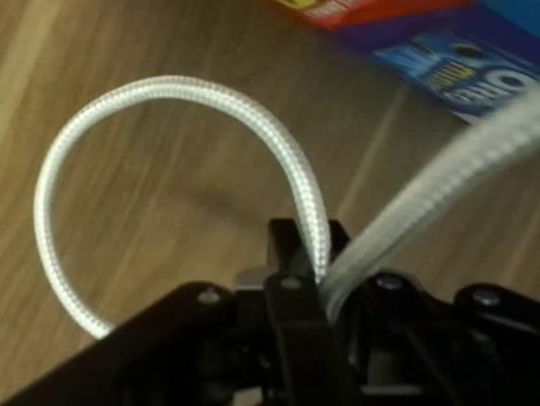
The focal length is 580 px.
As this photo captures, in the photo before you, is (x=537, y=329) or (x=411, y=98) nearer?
(x=537, y=329)

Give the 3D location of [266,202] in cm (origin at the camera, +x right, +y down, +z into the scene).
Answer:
(-0.2, 0.0, 27.0)

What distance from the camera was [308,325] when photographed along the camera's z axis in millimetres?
107

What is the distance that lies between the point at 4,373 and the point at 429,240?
0.213m

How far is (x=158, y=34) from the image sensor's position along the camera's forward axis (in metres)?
0.234

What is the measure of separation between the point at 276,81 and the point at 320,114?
27mm

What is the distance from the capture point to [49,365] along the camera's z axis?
25.2cm

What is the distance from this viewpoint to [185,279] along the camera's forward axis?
0.868 ft

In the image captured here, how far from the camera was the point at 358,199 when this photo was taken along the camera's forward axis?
287 mm

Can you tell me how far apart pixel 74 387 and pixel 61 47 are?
16.7 centimetres

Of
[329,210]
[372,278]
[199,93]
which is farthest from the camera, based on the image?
[329,210]

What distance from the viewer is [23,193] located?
22.9cm

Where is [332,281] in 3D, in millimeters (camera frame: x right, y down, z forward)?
(14, 18, 138)

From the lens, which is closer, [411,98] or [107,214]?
[107,214]

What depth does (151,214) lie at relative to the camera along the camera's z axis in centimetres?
25.1

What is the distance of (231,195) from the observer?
263mm

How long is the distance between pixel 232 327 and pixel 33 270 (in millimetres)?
151

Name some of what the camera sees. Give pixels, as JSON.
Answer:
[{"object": "white ropes", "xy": [525, 130]}, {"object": "blue box", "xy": [485, 1]}]
